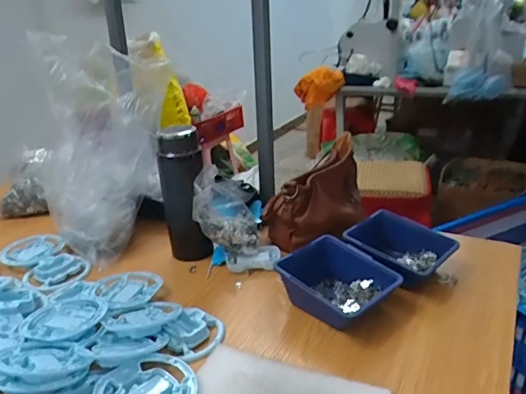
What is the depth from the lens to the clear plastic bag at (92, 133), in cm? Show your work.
Edge pixels: (99, 43), (99, 265)
Physical size across the line of sight ≈ 40.2 cm
Apparent size = 265 - 43 = 222 px
Focal length ≈ 460 px
Depth = focal length * physical size / apparent size = 460 * 40.2 / 222 = 83.3 cm
